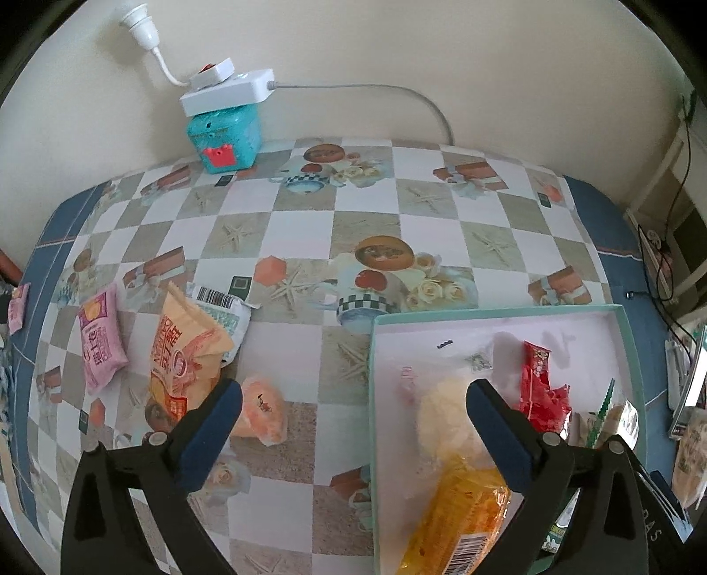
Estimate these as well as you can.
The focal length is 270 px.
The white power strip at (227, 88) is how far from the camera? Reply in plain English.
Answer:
201 mm, roughly.
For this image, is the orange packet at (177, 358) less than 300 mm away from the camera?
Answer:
yes
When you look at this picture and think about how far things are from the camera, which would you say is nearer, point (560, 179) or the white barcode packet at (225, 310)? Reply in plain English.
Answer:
The white barcode packet at (225, 310).
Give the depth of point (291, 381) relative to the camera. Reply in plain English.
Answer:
I'd estimate 194 mm.
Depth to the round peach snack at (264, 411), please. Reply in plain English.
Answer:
160 mm or so.
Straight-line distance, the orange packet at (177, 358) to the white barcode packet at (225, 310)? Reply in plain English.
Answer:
~61 mm
